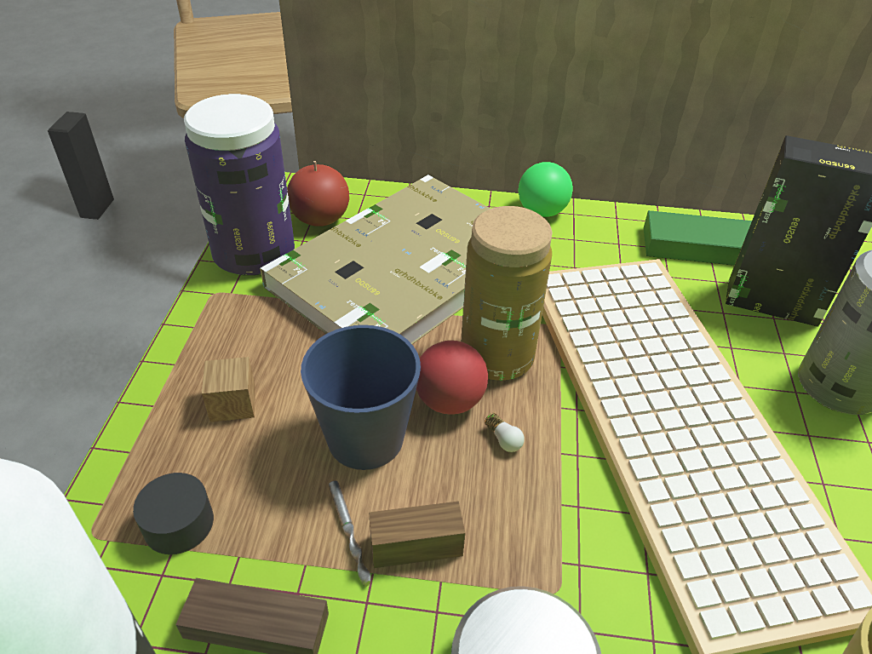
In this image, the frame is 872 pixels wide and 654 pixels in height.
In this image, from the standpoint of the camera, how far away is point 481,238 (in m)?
0.518

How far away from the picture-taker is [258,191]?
2.061 feet

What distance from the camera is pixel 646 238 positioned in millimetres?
735

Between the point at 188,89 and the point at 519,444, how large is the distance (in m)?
1.108

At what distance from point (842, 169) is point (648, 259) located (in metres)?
0.199

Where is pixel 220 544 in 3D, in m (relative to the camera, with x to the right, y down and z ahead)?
(-0.143, 0.145, 0.492)

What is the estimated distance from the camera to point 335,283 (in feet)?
2.131

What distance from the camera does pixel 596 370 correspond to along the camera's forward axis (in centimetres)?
59.2

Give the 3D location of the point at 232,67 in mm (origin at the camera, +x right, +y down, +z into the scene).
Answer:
(-396, -505, 1437)

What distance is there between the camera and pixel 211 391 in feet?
1.786

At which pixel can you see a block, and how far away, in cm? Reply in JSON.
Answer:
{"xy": [253, 618], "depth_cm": 43.8}

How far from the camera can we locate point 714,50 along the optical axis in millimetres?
872

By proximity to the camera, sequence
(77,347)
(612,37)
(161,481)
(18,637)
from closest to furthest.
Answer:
1. (18,637)
2. (161,481)
3. (612,37)
4. (77,347)

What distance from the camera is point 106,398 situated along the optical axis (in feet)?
4.677

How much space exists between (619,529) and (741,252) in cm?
30.1

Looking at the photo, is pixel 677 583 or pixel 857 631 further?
pixel 677 583

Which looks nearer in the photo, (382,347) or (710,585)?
(710,585)

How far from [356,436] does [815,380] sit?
367mm
